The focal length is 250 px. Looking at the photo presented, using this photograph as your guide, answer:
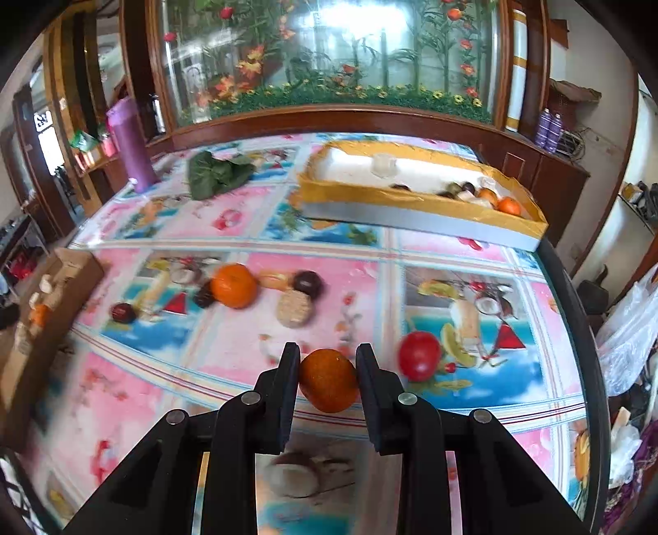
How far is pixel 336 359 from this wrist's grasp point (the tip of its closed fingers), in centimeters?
1.7

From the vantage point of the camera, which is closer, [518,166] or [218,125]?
[518,166]

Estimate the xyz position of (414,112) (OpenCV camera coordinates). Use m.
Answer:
(0.409, -0.787, 0.907)

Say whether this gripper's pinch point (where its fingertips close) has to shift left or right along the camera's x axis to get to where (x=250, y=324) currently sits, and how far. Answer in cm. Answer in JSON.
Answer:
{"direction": "left", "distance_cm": 5.9}

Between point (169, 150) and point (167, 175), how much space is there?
1062 millimetres

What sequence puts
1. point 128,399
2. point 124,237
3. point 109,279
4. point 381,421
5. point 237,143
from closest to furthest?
point 381,421
point 128,399
point 109,279
point 124,237
point 237,143

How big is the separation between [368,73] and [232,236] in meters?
1.16

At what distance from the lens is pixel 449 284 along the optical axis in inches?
8.04

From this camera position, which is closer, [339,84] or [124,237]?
[124,237]

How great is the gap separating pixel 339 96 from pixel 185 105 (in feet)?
2.94

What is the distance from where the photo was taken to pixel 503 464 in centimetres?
4.3

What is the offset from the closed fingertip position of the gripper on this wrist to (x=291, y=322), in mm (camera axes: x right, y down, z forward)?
(-24, -10, 42)

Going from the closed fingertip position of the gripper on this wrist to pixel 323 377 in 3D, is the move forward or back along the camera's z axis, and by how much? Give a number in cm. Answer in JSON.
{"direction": "back", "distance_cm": 2.2}

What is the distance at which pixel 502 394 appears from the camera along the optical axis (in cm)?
13.4

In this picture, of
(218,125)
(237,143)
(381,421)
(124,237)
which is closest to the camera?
(381,421)

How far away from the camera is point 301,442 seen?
12.9 cm

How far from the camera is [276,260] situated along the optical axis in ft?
0.77

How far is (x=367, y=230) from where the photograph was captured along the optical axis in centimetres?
25.9

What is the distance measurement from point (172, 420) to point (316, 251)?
0.652 feet

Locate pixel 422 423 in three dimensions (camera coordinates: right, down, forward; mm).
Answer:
(28, 40, 61)

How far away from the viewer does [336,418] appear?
0.456 feet

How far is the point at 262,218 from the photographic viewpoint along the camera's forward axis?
28.4 centimetres

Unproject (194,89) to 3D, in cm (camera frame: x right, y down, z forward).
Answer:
(-73.4, -109.0, 95.4)

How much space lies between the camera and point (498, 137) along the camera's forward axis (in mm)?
865

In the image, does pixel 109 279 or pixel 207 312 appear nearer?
pixel 207 312

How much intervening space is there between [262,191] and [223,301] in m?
0.21

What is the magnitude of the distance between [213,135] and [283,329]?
1.36m
